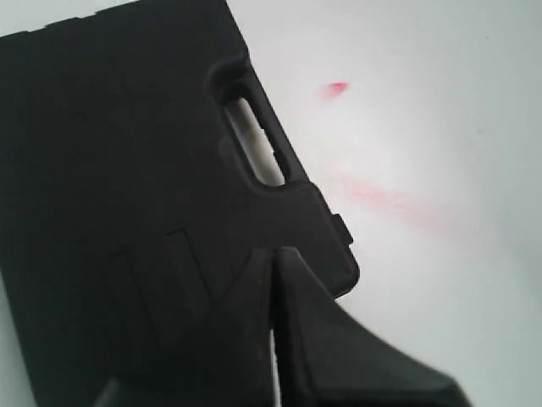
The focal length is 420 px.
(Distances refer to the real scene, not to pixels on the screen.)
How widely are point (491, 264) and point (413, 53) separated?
0.204m

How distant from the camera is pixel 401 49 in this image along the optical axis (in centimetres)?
40.1

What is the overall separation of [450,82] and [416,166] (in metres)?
0.096

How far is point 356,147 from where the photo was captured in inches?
14.37

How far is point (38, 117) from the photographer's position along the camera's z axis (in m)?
0.293

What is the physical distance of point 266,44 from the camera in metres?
0.388

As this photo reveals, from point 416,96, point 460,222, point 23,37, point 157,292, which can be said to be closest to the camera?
point 157,292

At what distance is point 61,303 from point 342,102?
271mm

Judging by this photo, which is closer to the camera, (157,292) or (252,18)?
(157,292)

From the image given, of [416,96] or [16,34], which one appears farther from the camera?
[416,96]

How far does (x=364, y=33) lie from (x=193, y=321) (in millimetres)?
304

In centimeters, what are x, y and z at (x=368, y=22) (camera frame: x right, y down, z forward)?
(9.6, -15.7, 40.7)

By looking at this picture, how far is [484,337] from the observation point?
1.071 feet

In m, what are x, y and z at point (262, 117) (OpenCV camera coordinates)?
(-0.005, -0.051, 0.316)

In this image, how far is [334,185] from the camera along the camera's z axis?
0.352 meters

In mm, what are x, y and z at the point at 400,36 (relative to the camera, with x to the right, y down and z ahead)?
(126, -143, 406)

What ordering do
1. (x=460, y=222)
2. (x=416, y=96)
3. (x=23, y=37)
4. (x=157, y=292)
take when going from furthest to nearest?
(x=416, y=96), (x=460, y=222), (x=23, y=37), (x=157, y=292)

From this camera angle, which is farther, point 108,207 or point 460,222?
point 460,222

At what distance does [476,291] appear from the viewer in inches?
13.27

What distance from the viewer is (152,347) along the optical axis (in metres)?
0.252

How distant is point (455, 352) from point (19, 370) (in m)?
0.307

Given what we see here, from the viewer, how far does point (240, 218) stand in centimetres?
28.1

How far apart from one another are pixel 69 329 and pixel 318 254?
6.23 inches
